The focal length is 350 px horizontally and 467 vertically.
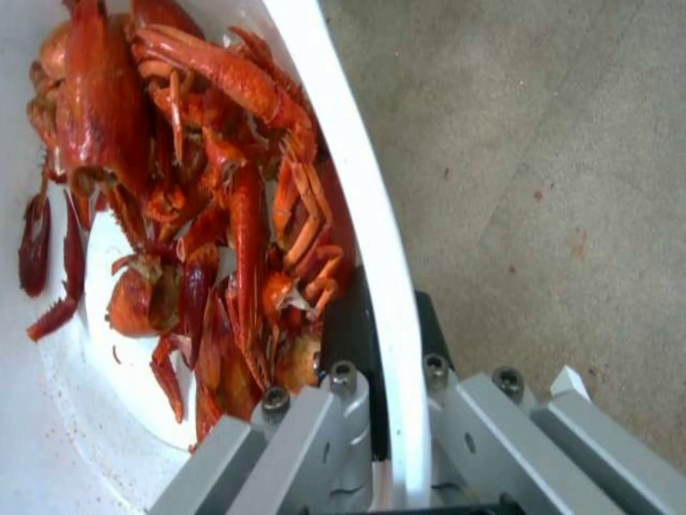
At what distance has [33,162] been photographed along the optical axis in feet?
0.549

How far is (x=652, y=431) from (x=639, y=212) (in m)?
0.310

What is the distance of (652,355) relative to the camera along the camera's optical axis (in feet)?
2.063

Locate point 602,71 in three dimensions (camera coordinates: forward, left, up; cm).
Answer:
(59.3, -44.1, 24.0)

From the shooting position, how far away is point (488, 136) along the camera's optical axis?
2.153 ft

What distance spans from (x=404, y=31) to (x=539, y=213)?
36.8cm

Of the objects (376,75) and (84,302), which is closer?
(84,302)

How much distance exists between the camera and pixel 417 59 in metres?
0.681

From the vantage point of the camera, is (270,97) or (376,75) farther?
(376,75)

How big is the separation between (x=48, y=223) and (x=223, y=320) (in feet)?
0.339

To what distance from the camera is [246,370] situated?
14.6cm

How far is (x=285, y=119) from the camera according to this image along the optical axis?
122 mm

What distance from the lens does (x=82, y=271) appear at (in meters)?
0.177

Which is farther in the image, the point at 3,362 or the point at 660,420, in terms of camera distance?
the point at 660,420

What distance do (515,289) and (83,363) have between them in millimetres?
676

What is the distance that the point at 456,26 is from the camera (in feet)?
2.147

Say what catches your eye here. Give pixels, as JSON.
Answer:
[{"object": "container", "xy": [371, 214]}]

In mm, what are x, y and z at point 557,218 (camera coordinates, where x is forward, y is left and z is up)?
(636, -391, 54)
